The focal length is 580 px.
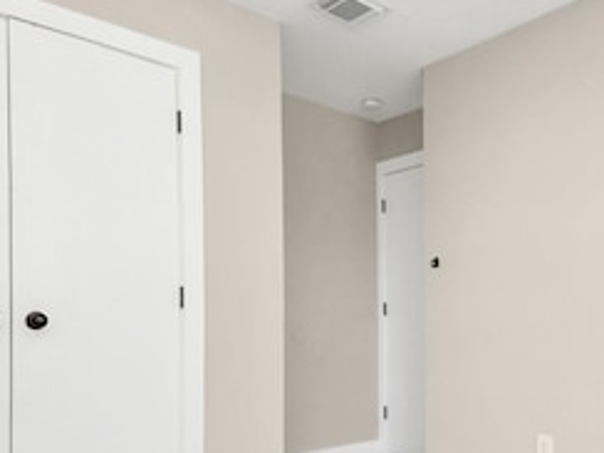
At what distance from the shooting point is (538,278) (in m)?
2.61

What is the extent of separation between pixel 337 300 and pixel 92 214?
6.10 feet

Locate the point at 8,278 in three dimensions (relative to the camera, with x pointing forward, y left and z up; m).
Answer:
(2.38, 0.97, -0.22)

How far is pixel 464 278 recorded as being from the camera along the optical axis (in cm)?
301

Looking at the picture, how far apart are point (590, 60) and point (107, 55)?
202cm

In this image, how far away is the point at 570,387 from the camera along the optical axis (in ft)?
7.84

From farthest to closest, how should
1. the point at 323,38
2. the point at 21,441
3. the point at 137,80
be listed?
the point at 323,38, the point at 137,80, the point at 21,441

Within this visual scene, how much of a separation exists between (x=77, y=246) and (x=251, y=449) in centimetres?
113

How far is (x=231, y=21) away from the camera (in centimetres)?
299

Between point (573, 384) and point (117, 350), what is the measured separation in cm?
195

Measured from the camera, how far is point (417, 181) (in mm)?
3993

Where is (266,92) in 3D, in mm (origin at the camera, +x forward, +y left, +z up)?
(3033, 109, 603)

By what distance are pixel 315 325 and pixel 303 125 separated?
1.31 m

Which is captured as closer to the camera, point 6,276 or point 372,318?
point 6,276

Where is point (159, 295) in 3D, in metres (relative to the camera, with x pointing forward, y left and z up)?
(2.64, 0.54, -0.32)

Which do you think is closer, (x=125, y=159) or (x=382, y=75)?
(x=125, y=159)

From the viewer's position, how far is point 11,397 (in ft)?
7.58

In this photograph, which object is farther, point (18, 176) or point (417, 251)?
point (417, 251)

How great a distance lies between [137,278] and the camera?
2606 mm

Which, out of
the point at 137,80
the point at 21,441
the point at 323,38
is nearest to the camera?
the point at 21,441

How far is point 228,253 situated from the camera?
9.25ft

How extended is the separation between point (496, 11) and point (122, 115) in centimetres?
171

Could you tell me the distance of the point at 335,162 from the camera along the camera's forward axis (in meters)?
4.14
